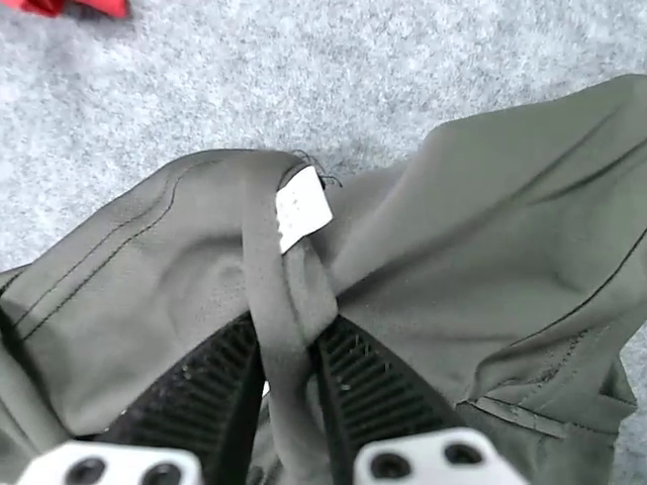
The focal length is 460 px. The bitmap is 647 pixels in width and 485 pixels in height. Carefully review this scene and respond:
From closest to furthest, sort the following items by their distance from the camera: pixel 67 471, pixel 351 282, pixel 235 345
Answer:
pixel 67 471, pixel 235 345, pixel 351 282

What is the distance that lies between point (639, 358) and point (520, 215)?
3.45 inches

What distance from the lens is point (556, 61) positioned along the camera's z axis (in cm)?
16.9

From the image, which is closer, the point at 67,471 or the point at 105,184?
the point at 67,471

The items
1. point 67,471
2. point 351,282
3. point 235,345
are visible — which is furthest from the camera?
point 351,282

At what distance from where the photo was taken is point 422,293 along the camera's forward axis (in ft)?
0.502

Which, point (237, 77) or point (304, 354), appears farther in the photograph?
point (237, 77)

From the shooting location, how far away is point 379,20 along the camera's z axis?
0.168 m

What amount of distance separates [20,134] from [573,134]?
194mm

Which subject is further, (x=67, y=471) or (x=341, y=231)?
(x=341, y=231)

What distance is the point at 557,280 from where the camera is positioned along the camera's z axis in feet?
0.517

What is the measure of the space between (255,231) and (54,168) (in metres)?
0.093

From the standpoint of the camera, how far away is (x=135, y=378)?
16.5 centimetres

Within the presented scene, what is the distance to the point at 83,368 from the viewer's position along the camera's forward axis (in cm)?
16.5

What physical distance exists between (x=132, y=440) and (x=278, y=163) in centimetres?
9.3

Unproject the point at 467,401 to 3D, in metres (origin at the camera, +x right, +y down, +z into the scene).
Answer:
(0.055, 0.058, 0.163)

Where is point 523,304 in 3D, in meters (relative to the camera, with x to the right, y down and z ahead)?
(0.072, 0.023, 0.157)

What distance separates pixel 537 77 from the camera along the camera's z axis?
6.69 inches

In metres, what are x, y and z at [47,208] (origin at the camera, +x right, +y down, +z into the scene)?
(-0.101, -0.011, 0.176)

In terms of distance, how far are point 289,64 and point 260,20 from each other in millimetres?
19

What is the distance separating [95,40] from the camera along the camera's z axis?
16.9cm

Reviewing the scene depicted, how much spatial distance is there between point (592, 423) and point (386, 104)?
0.453 feet

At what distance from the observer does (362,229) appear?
5.72 inches
